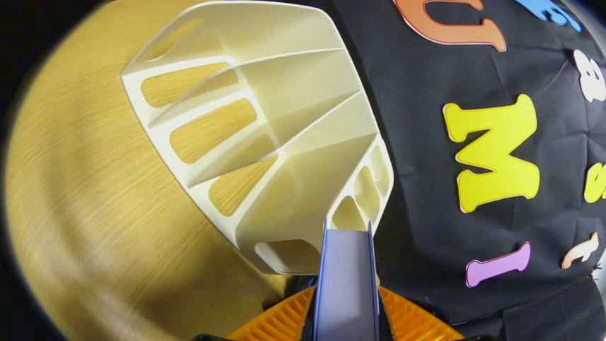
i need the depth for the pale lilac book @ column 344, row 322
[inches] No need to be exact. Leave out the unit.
3
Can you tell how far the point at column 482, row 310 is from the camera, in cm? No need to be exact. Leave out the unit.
52
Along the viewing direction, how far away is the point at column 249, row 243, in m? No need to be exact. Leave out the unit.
0.26
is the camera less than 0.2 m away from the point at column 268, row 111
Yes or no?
No.
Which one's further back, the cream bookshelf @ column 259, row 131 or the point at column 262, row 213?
cream bookshelf @ column 259, row 131
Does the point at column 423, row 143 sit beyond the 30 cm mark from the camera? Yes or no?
Yes.
